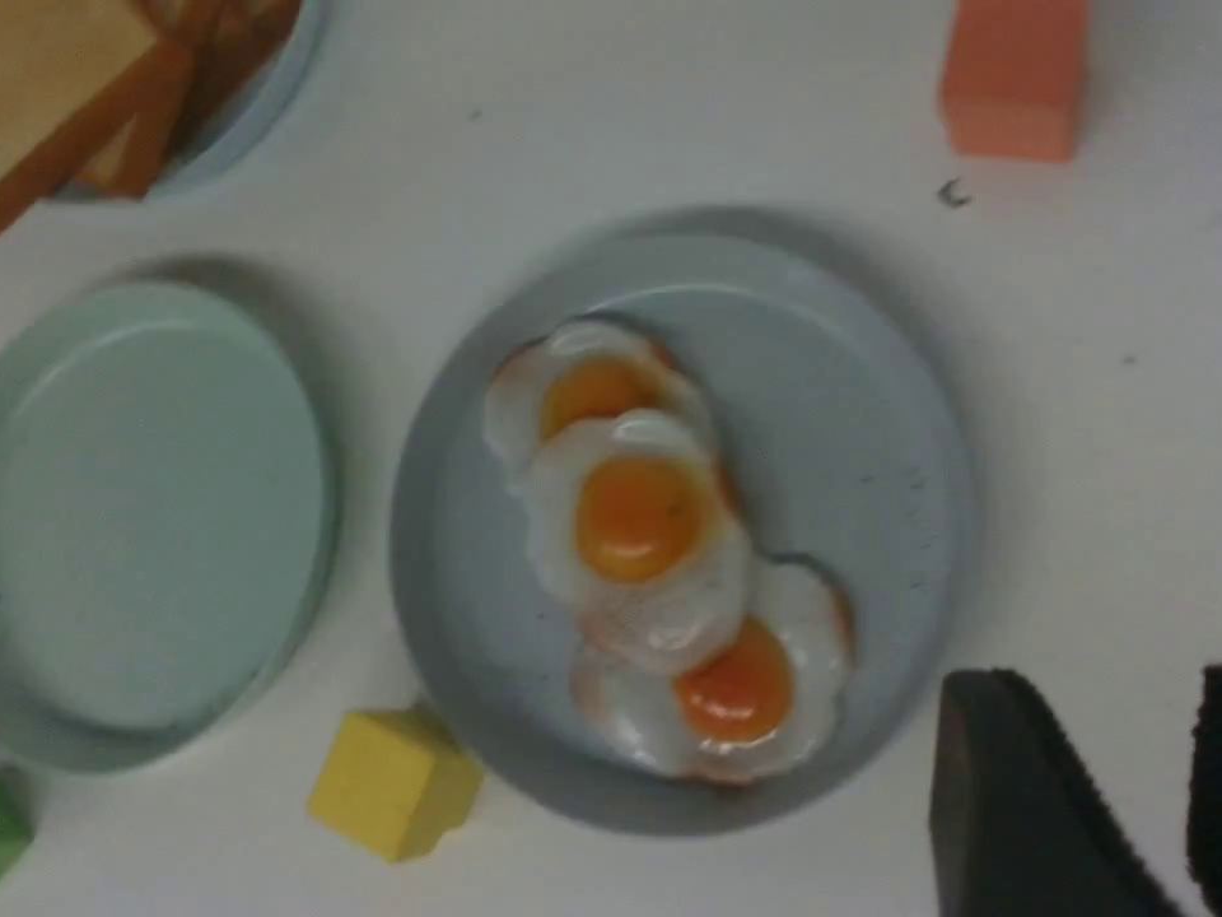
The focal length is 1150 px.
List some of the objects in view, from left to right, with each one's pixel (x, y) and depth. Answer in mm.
1. bread slice: [131, 162]; 418 mm
2. light blue plate: [246, 120]; 443 mm
3. yellow block: [391, 783]; 343 mm
4. fried egg: [587, 368]; 374 mm
5. fried egg: [634, 527]; 343 mm
6. fried egg: [768, 703]; 333 mm
7. gray plate: [844, 447]; 346 mm
8. orange block: [1013, 77]; 317 mm

